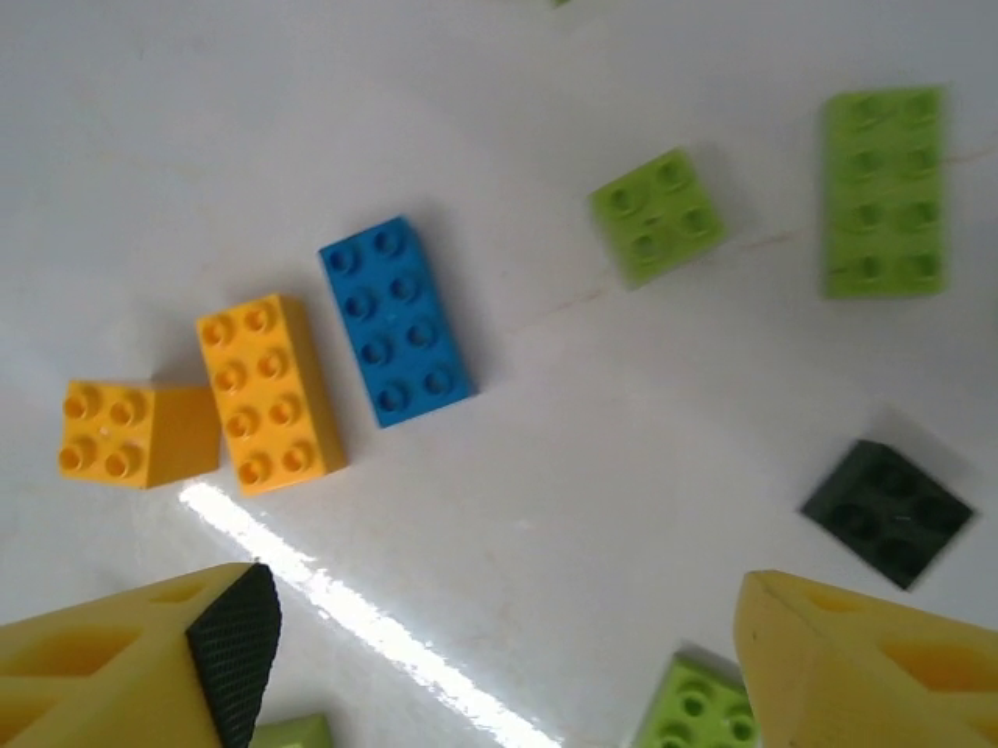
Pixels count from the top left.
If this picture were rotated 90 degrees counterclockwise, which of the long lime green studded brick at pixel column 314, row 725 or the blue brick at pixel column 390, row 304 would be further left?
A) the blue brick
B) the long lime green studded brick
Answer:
A) the blue brick
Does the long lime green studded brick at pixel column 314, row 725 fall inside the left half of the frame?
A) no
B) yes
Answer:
B) yes
